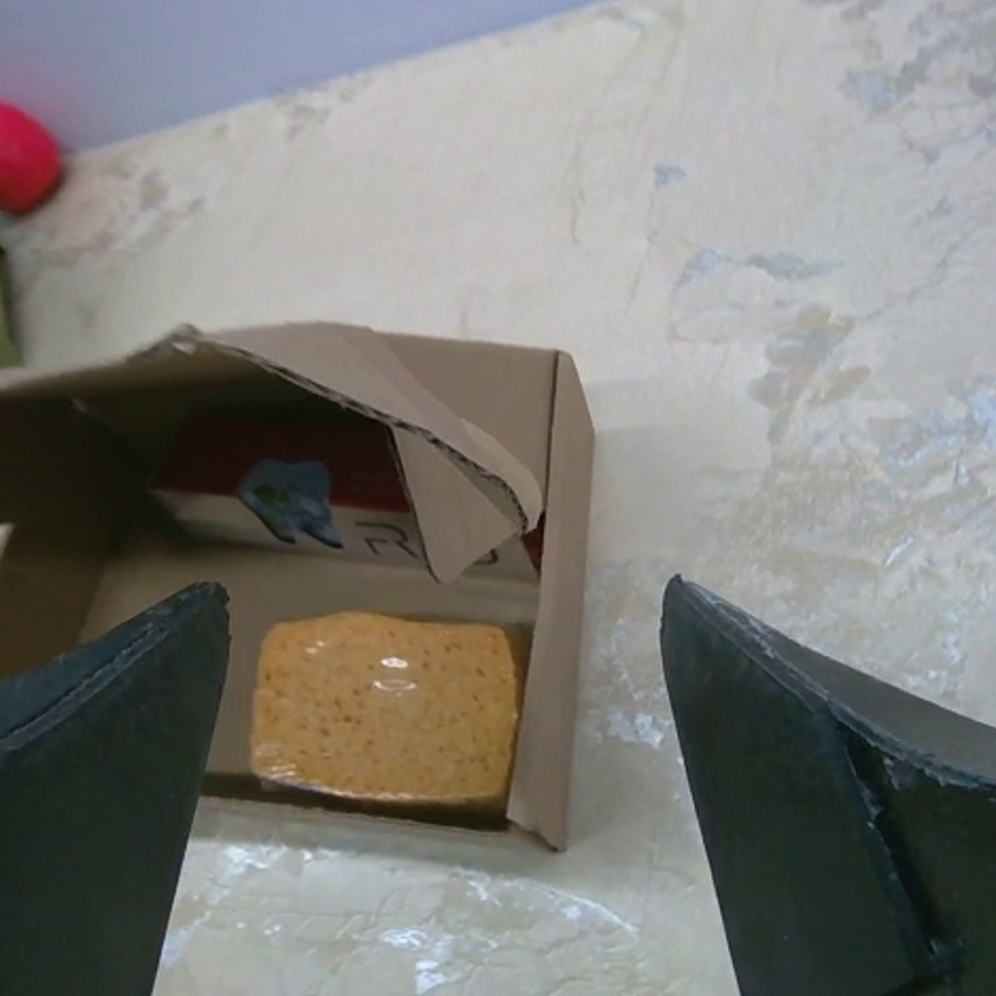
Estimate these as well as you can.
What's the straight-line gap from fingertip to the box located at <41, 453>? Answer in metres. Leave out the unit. 0.306
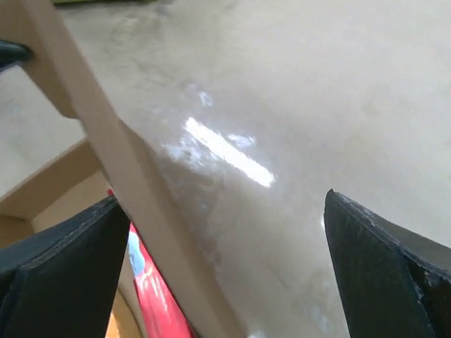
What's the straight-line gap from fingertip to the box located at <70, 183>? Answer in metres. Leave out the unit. 0.367
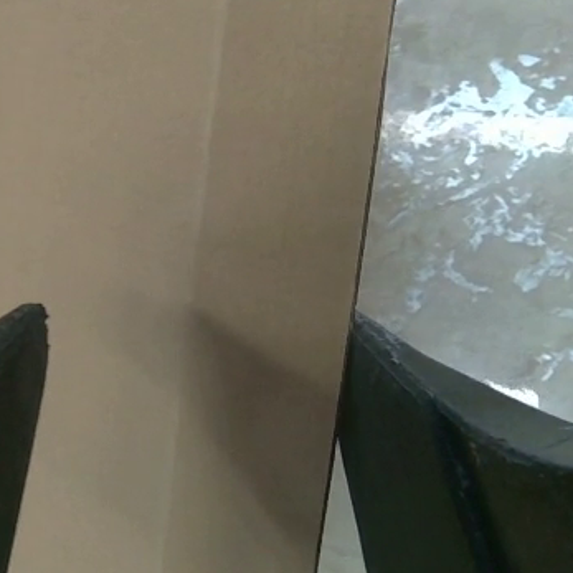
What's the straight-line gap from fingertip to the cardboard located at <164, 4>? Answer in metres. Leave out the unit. 0.082
